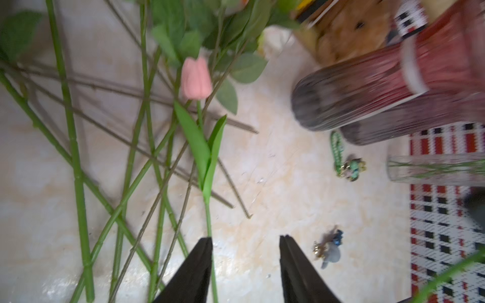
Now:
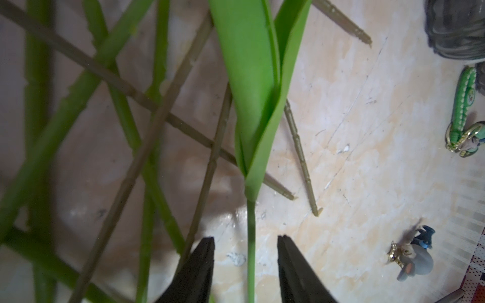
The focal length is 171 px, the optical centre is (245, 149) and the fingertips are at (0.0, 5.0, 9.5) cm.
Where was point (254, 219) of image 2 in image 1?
[210, 219]
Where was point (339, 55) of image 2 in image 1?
[248, 138]
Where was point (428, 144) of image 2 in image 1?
[321, 175]
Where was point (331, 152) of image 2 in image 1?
[252, 182]
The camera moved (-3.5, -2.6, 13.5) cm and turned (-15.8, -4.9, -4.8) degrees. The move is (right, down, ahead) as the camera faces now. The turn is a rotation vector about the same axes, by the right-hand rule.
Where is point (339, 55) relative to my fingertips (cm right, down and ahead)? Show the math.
Same point in image 1: (248, 138)
Lens distortion: small
With the camera's turn undone = (248, 138) rotated by (15.8, 4.9, 4.8) degrees = (266, 89)
Disparity in x = 266 − 339 = -73 px
Pixels from centre = 266 − 245 = 21 px
Depth = (focal length × move right − pixels from centre × move ahead) / disparity = (171 × (-3.5) − 21 × 13.5) / (-73) = (-598.5 − 283.5) / (-73) = -882 / (-73) = 12.1 cm
Right of the camera ≈ 6.7 cm
Down from the camera ≈ -6.3 cm
From the fingertips = (right, down, depth) − fingertips = (6.7, -6.3, 12.1) − (0.0, 5.0, 9.5) = (6.7, -11.3, 2.6) cm
If I closed now, would that point be between the fingertips? no
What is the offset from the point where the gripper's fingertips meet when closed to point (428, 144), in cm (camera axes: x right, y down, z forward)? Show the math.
Same point in image 1: (321, 175)
Lens distortion: small
With the camera's turn undone = (321, 175) rotated by (15.8, 4.9, 4.8) degrees = (338, 135)
Disparity in x = 338 − 428 = -90 px
Pixels from centre = 338 − 245 = 93 px
Depth = (focal length × move right − pixels from centre × move ahead) / disparity = (171 × (-3.5) − 93 × 13.5) / (-90) = (-598.5 − 1255.5) / (-90) = -1854 / (-90) = 20.6 cm
Right of the camera ≈ 22.3 cm
Down from the camera ≈ -0.6 cm
From the fingertips = (right, down, depth) − fingertips = (22.3, -0.6, 20.6) − (0.0, 5.0, 9.5) = (22.3, -5.6, 11.1) cm
If I closed now, would that point be between the fingertips? no
